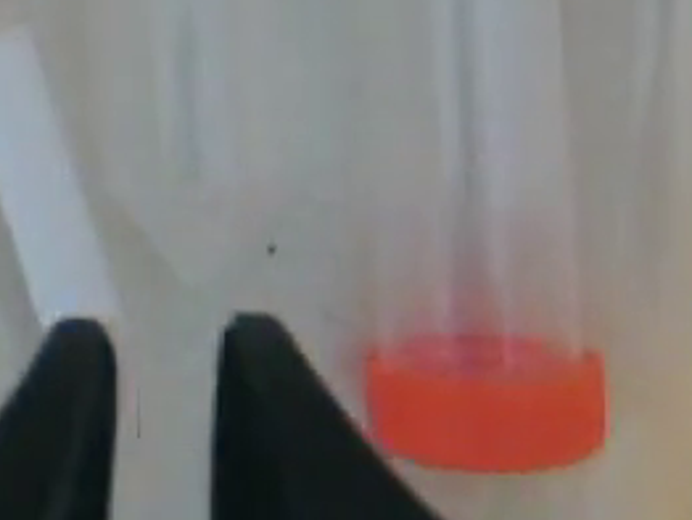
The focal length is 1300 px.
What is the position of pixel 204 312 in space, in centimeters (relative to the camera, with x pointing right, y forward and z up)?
(-2.3, 21.0, -0.9)

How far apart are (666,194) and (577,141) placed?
0.02 metres

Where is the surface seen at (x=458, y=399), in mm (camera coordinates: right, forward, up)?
(15, 193, -19)

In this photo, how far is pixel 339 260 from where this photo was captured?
0.21 metres

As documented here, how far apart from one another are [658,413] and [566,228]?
32 mm

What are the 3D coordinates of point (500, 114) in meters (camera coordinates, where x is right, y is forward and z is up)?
(0.024, 0.211, 0.023)

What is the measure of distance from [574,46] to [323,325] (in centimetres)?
6.0

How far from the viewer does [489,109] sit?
21.0 cm

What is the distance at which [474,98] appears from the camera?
21.0 cm

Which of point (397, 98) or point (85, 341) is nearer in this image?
point (85, 341)

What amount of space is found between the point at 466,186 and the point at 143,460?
0.07m

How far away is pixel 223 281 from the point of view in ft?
0.69

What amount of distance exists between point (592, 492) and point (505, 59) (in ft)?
0.23

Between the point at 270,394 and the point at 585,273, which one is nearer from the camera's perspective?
the point at 270,394

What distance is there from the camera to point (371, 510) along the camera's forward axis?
0.09 metres

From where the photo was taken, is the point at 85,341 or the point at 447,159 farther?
the point at 447,159

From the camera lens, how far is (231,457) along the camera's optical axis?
112 mm

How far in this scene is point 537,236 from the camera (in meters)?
0.21

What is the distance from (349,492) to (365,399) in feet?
0.41

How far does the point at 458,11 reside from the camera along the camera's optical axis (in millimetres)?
207

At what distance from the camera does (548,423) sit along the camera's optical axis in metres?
0.19
